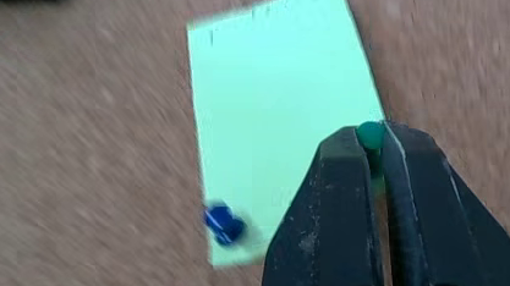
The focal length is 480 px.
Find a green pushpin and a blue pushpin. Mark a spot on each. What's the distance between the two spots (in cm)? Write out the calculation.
Green pushpin: at (368, 132), depth ~ 9.7 cm
Blue pushpin: at (223, 223), depth ~ 11.5 cm
Offset in the image plane ~ 4.0 cm
Depth offset = 11.5 - 9.7 = 1.8 cm
Distance = sqrt(offset in the image plane**2 + depth offset**2) = sqrt(4.0**2 + 1.8**2) = 4.4 cm
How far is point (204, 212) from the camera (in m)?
0.124
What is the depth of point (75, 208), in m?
0.129
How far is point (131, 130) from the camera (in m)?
0.141
